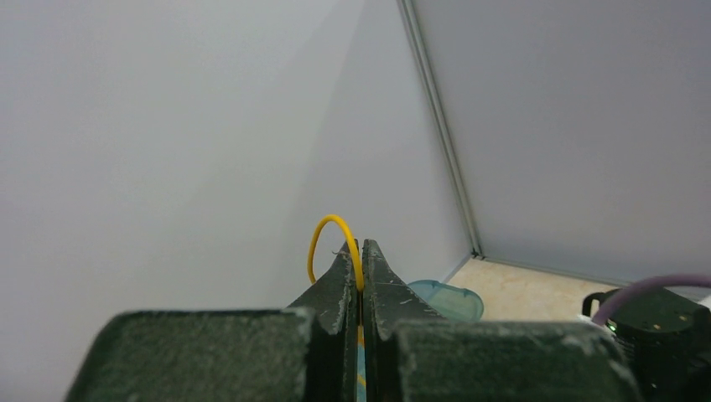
camera-to-spot at pixel <645, 344> distance:
25.0 centimeters.
viewer distance to the spot at pixel <220, 115>:
67.6 centimeters.
Euclidean the spot at pixel <368, 206>–the spot at pixel <272, 257>:
27.7 centimeters.
the spot at pixel <467, 241> depth:
119.2 centimeters.
the spot at pixel <446, 45> depth estimate:
94.3 centimeters.
camera-to-spot at pixel <415, 252> distance:
103.4 centimeters.
the spot at pixel <272, 257> distance to camera:
75.6 centimeters.
the spot at pixel <368, 206> depth:
91.5 centimeters.
